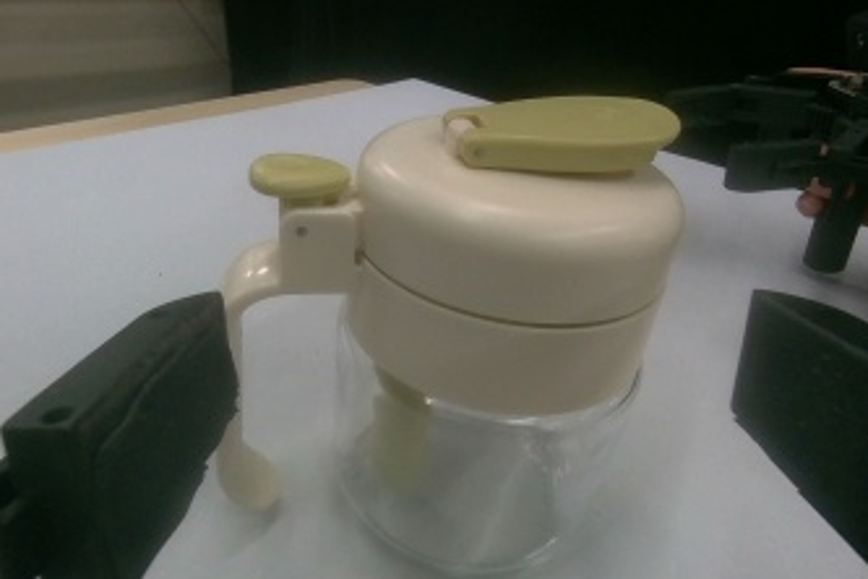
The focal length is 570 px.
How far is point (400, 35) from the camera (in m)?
1.155
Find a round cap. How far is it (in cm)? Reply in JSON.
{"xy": [525, 246], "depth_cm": 10.8}
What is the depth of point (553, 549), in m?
0.177
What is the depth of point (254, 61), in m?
1.499
